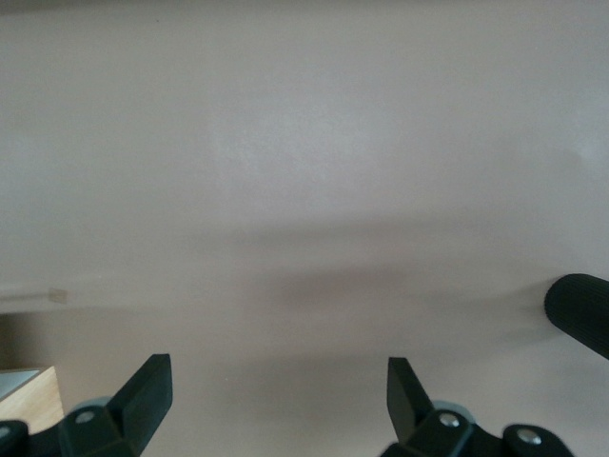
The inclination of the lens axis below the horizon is 82 deg.
